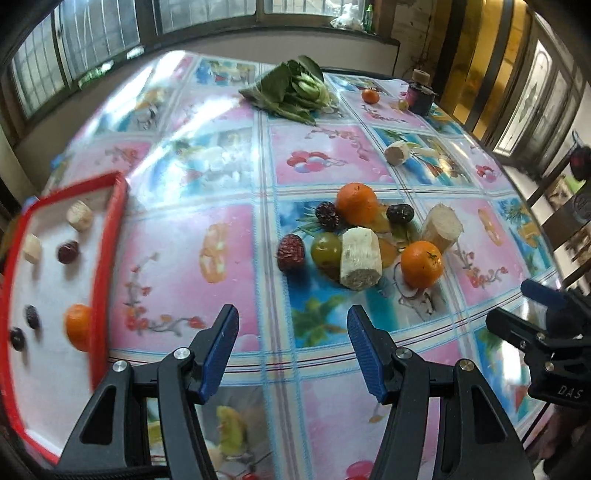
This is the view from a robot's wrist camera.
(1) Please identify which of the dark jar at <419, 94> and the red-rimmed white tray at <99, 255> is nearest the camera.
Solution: That would be the red-rimmed white tray.
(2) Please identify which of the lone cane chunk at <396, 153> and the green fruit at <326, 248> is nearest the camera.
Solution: That would be the green fruit.
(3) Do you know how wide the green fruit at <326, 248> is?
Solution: The green fruit at <326, 248>: about 2.2 centimetres.
